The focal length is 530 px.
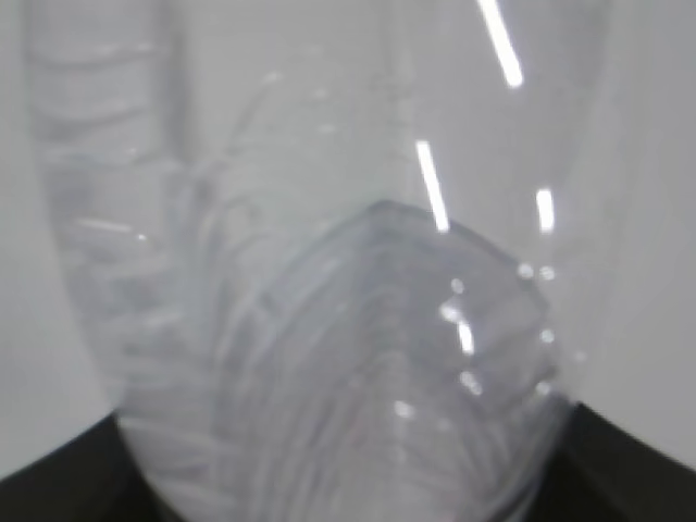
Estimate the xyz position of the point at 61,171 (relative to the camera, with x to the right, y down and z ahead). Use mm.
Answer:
(-150, -36, 279)

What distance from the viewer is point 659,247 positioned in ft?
0.864

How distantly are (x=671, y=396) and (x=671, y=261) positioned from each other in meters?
0.066

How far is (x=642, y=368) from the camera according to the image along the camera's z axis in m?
0.264

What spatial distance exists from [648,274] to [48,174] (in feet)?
1.007

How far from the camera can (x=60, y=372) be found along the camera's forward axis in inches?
11.99

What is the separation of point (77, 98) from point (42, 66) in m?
0.021

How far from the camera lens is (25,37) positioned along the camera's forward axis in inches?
10.29

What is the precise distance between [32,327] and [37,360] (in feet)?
0.063

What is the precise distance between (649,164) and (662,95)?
0.116 ft

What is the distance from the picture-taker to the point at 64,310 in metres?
0.303

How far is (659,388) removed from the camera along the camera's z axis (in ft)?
0.860

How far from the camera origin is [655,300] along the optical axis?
263 mm

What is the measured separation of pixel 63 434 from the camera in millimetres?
312

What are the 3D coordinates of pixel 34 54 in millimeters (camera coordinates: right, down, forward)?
(-156, -92, 265)

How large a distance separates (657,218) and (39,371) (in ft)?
1.084

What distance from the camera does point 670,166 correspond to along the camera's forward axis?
264 mm

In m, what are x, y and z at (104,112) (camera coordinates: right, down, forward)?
(-0.129, -0.068, 0.283)
